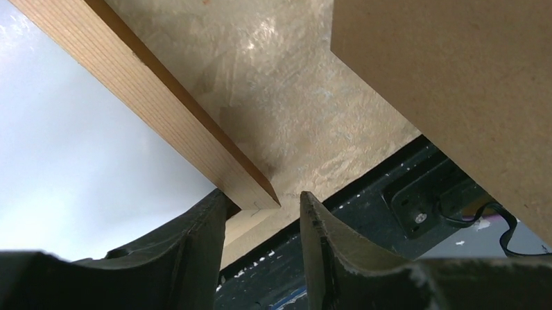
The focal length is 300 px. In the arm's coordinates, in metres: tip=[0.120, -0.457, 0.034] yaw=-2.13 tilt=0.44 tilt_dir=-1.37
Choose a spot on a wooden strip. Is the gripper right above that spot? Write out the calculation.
Wooden strip: at (59, 1)
Where the gripper would land: (259, 186)
Offset right in the picture ≈ -0.062 m
Offset up in the picture ≈ 0.089 m
Picture right, in the arm's axes = (cos(yaw), sin(yaw)) = (cos(-2.13), sin(-2.13)) = (-0.531, -0.848)
Picture up, in the arm's axes = (-sin(yaw), cos(yaw)) = (0.848, -0.531)
Move = offset right × picture right + offset up × picture up = -0.062 × (-0.531, -0.848) + 0.089 × (0.848, -0.531) = (0.108, 0.005) m
New position = tip + move = (0.120, -0.457) + (0.108, 0.005) = (0.228, -0.452) m
Length of the move = √(0.108² + 0.005²) = 0.108 m
Lined up (within 0.02 m)? 0.108 ≥ 0.02, so no
